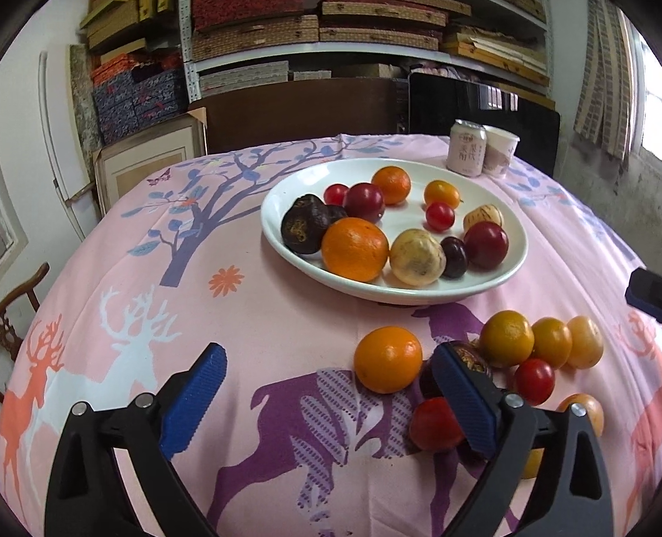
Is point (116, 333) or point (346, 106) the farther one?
point (346, 106)

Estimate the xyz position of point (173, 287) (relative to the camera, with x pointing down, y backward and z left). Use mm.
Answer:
(16, -207, 142)

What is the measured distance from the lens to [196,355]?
6.16 inches

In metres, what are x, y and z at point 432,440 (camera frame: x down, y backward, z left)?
(0.080, -0.097, -0.048)

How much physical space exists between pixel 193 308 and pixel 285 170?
0.903 feet

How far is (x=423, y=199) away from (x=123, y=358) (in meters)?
0.345

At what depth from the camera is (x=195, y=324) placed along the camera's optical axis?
0.579 ft

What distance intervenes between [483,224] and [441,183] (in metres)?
0.094

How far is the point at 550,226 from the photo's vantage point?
260 millimetres

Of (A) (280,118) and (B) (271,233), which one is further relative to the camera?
(A) (280,118)

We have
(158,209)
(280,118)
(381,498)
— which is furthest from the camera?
(280,118)

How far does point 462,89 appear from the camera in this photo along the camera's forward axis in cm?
83.9

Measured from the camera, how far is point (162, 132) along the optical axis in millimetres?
864

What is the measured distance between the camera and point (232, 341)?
6.52 inches

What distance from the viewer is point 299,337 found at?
16.8 cm

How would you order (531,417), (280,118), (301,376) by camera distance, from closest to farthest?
1. (531,417)
2. (301,376)
3. (280,118)

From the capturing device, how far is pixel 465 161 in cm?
36.9

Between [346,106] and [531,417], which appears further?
[346,106]

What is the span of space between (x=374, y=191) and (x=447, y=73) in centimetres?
119.4

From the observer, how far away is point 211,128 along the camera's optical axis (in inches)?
36.57

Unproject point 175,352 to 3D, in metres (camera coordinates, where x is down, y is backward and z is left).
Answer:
(0.060, -0.157, 0.111)

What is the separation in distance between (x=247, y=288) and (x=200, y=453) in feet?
0.427

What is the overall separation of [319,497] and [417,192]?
0.320 meters
